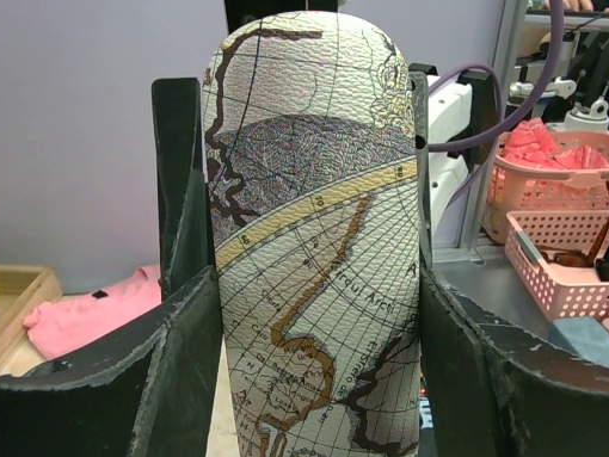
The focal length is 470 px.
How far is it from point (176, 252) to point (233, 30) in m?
0.13

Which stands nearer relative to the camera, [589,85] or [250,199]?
[250,199]

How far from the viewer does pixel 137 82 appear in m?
0.69

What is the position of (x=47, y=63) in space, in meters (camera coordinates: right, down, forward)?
(-0.365, -0.234, 0.663)

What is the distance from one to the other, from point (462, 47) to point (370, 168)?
687mm

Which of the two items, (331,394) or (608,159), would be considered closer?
(331,394)

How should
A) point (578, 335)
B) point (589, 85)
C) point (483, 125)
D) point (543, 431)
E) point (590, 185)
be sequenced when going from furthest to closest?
point (589, 85) > point (590, 185) > point (578, 335) > point (483, 125) > point (543, 431)

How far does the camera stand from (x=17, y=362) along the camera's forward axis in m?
0.65

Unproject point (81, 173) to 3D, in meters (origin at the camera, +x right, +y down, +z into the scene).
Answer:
(-0.353, -0.087, 0.747)

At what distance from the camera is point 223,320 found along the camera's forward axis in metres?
0.14

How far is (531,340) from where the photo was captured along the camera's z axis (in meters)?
0.09

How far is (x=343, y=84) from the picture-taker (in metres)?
0.12

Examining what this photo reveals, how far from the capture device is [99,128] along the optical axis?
71.5 cm

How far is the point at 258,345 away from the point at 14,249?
0.82 m

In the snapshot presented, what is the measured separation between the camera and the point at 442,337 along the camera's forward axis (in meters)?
0.11

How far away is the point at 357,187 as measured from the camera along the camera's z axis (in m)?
0.12

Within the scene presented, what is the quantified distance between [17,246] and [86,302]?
18.8cm

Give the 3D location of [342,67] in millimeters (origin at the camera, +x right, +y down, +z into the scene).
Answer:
(9, -40, 116)

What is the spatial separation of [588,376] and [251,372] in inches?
3.69

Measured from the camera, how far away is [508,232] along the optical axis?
838 millimetres

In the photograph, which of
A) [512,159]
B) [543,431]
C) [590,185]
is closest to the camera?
[543,431]

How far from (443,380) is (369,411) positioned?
0.112 ft

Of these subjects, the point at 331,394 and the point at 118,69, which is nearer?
the point at 331,394
